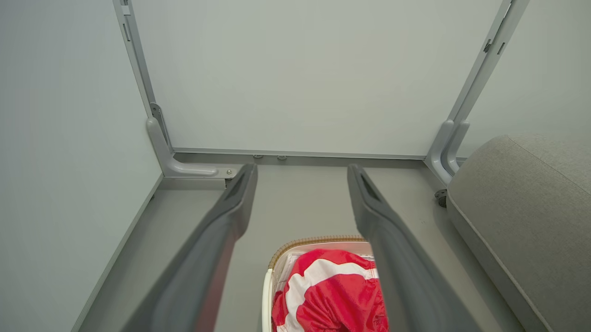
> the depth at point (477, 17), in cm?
About 61.4 centimetres
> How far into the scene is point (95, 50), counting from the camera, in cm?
About 40.3 centimetres
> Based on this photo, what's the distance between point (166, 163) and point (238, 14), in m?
About 0.480 metres
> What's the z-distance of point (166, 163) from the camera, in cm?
About 68.9 centimetres
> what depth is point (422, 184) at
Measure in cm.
About 90.2 centimetres
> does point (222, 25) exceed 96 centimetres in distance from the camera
No
